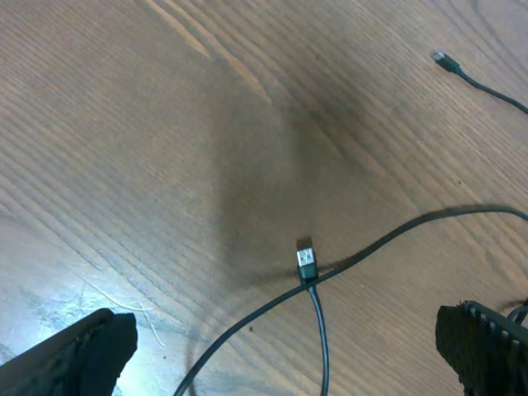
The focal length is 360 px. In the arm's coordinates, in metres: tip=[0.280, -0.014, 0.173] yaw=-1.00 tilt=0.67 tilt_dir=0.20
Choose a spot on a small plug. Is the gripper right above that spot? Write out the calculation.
Small plug: at (450, 65)
Going straight down, the gripper lands at: (216, 281)
Error right in the picture ≈ 0.218 m
Error up in the picture ≈ 0.207 m
Picture right, in the arm's axes = (cos(yaw), sin(yaw)) = (cos(-1.00), sin(-1.00)) = (0.540, -0.841)
Picture up, in the arm's axes = (-sin(yaw), cos(yaw)) = (0.841, 0.540)
Move = error right × picture right + error up × picture up = 0.218 × (0.540, -0.841) + 0.207 × (0.841, 0.540) = (0.292, -0.072) m
Target = tip + move = (0.280, -0.014) + (0.292, -0.072) = (0.572, -0.086) m
Length of the move = √(0.292² + (-0.072)²) = 0.301 m
Lined up (within 0.02 m)? 0.301 ≥ 0.02, so no
